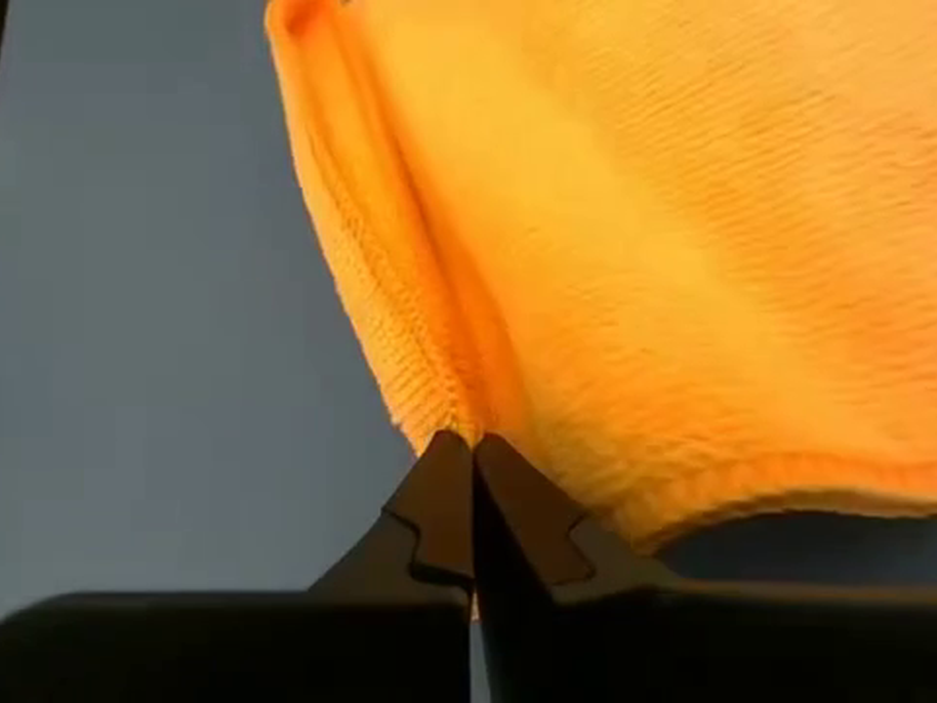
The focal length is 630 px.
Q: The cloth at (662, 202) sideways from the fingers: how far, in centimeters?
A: Something like 4.0 cm right.
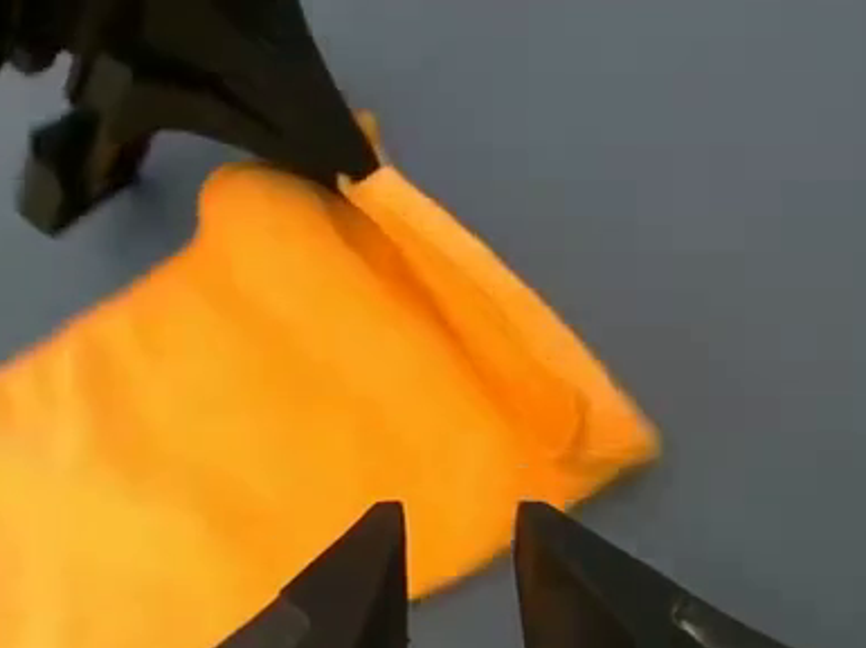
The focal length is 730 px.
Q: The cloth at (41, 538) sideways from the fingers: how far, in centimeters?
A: Something like 12.6 cm left.
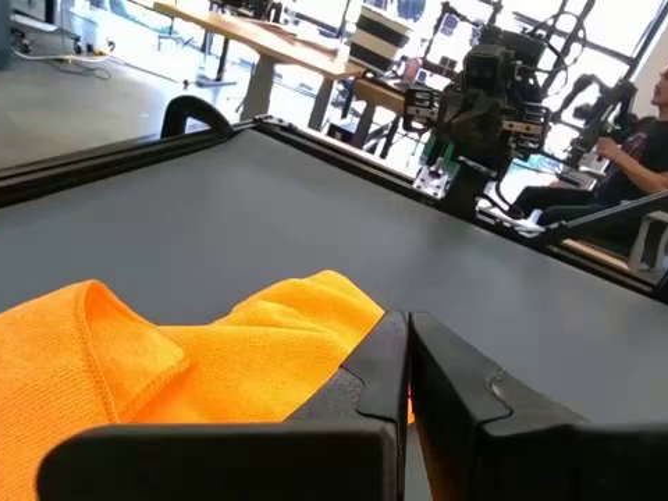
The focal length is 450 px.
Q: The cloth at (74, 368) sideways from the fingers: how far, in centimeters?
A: Something like 14.4 cm left.
